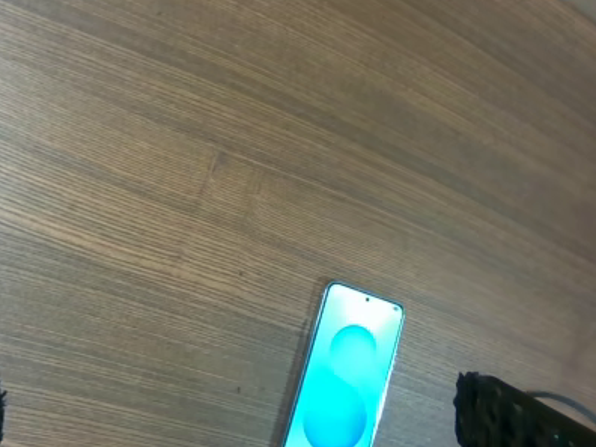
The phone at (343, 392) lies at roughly 0.363 metres from the camera.
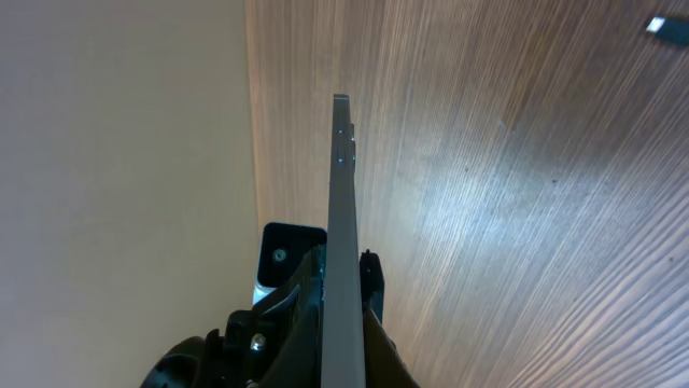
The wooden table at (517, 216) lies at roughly 0.344 metres from the camera.
